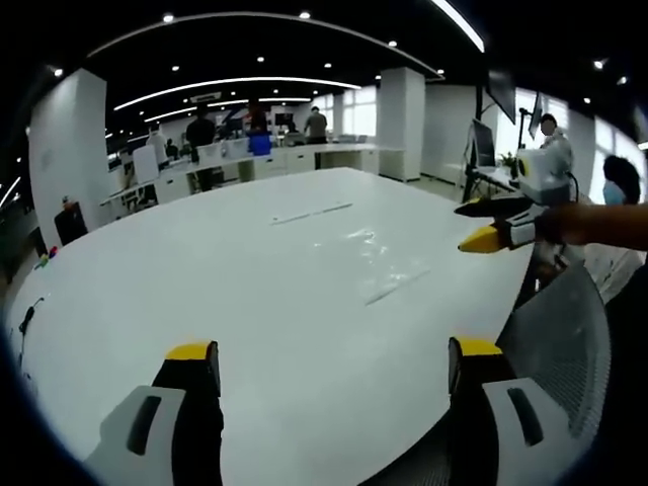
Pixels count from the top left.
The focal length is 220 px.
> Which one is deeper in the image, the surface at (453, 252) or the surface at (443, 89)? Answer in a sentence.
The surface at (443, 89) is farther.
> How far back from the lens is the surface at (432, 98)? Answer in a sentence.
It's roughly 4.08 metres from the lens.
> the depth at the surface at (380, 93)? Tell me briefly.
4.40 metres.
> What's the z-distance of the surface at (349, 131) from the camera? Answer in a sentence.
I'd say 6.11 metres.
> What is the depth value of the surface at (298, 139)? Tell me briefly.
Approximately 4.29 metres.
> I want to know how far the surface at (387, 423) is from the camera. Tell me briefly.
About 0.16 metres.
